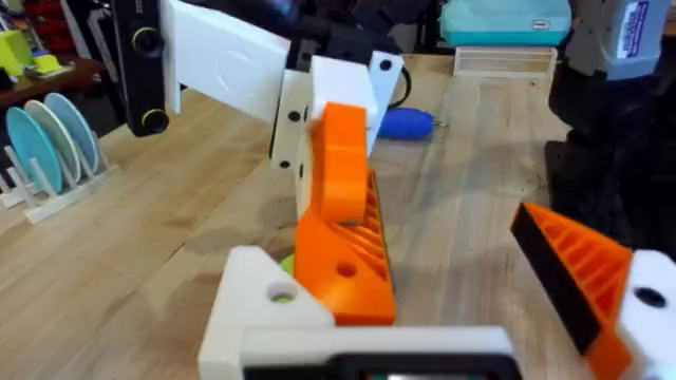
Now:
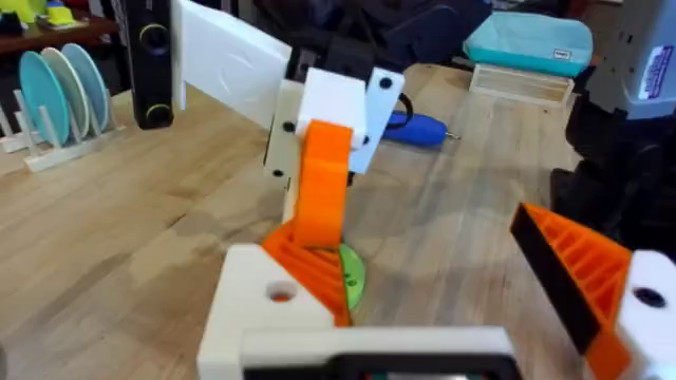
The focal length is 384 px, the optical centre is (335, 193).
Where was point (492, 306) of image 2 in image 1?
[497, 291]
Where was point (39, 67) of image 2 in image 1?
[24, 120]
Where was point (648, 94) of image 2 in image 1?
[626, 53]
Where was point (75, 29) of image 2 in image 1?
[62, 74]
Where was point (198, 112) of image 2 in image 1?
[186, 140]
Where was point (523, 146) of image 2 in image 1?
[513, 123]
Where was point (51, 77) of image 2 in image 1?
[36, 129]
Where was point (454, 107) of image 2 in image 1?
[440, 94]
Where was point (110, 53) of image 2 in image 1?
[102, 91]
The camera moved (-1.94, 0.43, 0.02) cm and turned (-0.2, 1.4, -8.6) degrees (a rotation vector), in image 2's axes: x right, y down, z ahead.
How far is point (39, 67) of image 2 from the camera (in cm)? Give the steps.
Match in image 1: (24, 120)
Lens distortion: small
Without the rotation = (24, 120) rotated by (0.2, -1.4, 8.6) degrees = (23, 70)
Shift in x = 23 - 39 = -16 px
Pixels from centre = 23 - 335 = -312 px
Depth = (focal length · move right - pixels from centre · move ahead) / shift = (384 · (-1.94) - (-312) · 0.02) / (-16) = (-744.96 - (-6.24)) / (-16) = -738.72 / (-16) = 46.2 cm
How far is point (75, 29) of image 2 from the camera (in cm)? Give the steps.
Match in image 1: (62, 74)
Lens distortion: small
Without the rotation = (62, 74) rotated by (0.2, -1.4, 8.6) degrees = (69, 30)
Shift in x = 69 - 75 = -6 px, too small to triangulate
Depth by eye ≈ 128.1 cm
